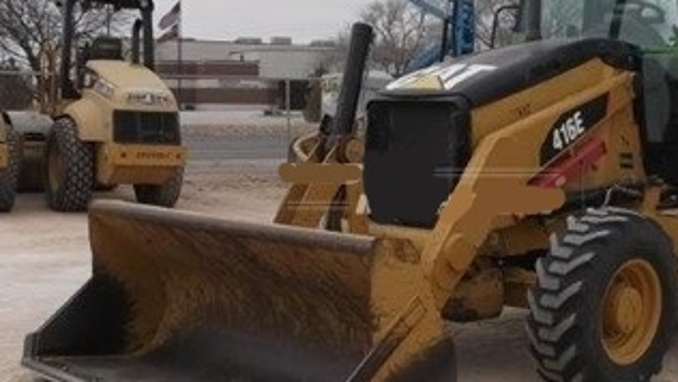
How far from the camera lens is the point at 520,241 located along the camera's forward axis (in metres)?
5.94

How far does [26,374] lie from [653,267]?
3.22 m

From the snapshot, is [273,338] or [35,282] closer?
[273,338]

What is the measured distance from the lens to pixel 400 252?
4672 mm

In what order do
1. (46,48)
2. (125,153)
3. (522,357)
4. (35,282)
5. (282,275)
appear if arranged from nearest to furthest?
(282,275), (522,357), (35,282), (125,153), (46,48)

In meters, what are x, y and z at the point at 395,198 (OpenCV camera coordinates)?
(0.30, 0.04, 5.98)

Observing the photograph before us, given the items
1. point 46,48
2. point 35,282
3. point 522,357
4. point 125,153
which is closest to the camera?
point 522,357

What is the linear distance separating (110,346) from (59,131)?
28.9 feet

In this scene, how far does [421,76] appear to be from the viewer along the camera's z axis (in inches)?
239

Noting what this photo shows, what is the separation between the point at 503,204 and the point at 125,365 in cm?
209

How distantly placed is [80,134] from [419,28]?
45030 millimetres

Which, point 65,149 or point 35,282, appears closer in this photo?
point 35,282

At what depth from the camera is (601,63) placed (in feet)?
20.2

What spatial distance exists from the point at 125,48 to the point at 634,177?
11.9 meters

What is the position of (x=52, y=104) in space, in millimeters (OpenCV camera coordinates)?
(-3877, -1183, 16066)

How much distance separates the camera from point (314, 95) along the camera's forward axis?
98.9 feet

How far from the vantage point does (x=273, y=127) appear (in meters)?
38.0

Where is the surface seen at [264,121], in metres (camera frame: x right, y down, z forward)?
(-2.67, -2.54, 42.38)

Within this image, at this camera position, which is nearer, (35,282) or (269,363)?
(269,363)

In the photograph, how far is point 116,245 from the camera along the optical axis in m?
6.32

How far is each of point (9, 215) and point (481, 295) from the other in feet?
31.6

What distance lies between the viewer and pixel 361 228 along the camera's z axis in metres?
6.28

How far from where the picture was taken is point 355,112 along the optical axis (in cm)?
705
